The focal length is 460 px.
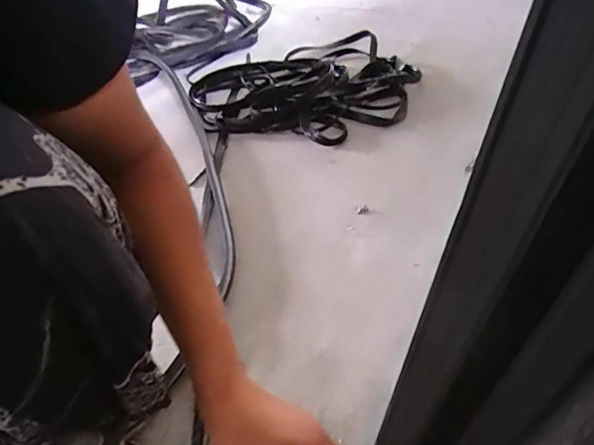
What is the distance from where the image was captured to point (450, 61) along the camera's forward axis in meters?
1.068

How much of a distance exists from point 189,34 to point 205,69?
9.95 inches

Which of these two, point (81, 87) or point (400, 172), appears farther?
point (400, 172)

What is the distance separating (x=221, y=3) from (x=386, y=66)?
75.6 centimetres

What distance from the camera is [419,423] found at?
32.7 centimetres

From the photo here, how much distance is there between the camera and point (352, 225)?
0.744 metres

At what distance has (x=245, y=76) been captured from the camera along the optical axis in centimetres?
115.6

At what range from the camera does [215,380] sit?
0.338 meters

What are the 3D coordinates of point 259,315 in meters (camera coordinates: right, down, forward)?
(-0.051, 0.126, 0.622)

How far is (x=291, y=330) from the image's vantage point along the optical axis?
59.8 centimetres

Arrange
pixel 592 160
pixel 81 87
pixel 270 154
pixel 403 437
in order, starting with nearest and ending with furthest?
pixel 592 160, pixel 81 87, pixel 403 437, pixel 270 154

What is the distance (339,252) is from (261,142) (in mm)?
367

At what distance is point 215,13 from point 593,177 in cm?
160.2

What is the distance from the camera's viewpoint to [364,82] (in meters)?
1.059

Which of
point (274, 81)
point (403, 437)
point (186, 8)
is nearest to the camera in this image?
point (403, 437)

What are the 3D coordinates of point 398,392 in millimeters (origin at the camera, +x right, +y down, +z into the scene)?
(74, 124, 335)

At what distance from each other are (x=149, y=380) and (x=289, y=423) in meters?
0.150

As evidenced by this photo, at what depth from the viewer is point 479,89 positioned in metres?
0.913

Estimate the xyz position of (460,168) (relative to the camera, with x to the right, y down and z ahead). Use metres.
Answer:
(0.298, -0.098, 0.835)

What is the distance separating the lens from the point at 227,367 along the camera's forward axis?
343 mm

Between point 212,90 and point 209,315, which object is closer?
point 209,315

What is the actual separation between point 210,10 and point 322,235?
3.846 ft

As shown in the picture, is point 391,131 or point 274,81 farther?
point 274,81
